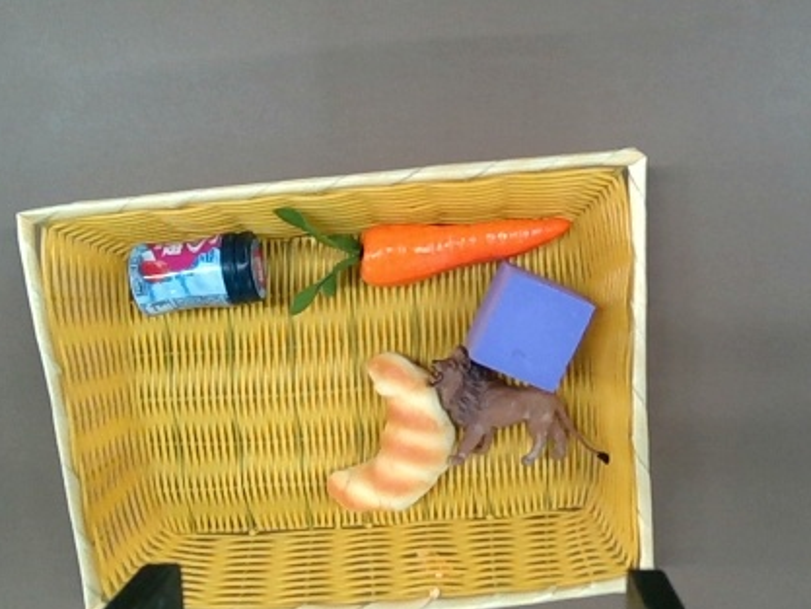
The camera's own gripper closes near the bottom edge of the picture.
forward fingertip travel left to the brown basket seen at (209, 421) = 38 centimeters
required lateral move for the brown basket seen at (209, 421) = left
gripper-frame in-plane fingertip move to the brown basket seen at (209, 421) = left 17 centimeters and down 6 centimeters
